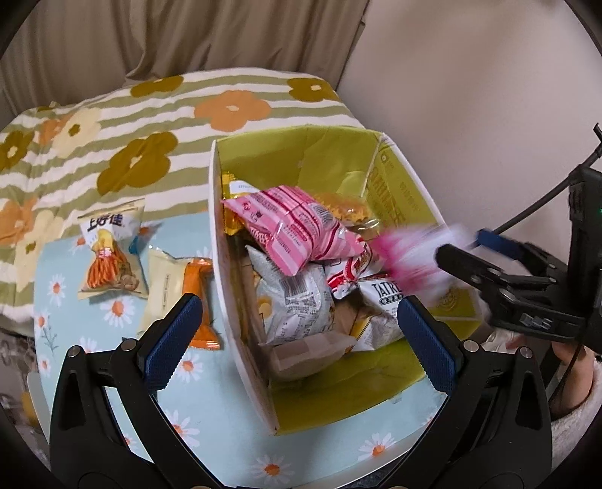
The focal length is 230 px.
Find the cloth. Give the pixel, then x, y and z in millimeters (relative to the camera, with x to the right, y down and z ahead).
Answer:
[211, 399], at (-109, 205, 209)

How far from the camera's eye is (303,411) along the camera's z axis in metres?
0.154

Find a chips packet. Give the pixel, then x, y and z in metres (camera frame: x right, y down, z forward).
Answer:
(111, 256), at (-0.229, 0.032, 0.208)

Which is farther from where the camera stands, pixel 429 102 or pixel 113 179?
pixel 429 102

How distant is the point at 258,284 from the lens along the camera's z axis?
0.801ft

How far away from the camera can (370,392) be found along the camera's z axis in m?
0.163

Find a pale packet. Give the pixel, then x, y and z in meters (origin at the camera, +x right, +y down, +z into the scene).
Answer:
[166, 290], at (-0.150, 0.067, 0.219)

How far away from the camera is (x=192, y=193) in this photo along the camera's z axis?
541 millimetres

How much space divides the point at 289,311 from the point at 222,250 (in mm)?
83

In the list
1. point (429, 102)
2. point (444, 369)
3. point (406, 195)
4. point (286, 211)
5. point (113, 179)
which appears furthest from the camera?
point (429, 102)

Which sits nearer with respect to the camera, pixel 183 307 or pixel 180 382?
pixel 183 307

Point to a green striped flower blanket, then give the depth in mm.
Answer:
(151,124), 646 mm

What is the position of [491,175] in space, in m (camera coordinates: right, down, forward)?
(0.598, -0.171, 0.529)

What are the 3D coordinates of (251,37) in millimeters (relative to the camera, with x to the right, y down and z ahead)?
(-257, -1002, 872)

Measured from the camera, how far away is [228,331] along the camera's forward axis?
0.503 feet

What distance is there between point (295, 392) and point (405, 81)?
106.4 cm

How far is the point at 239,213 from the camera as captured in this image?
0.715 feet

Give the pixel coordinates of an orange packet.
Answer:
(205, 319)

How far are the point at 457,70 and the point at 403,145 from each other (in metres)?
0.419

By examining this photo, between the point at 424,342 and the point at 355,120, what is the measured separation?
0.927 meters

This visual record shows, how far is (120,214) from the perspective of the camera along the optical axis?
23.3cm

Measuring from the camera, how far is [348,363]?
23.8cm

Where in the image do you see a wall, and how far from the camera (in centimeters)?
(470, 94), 51.1 centimeters
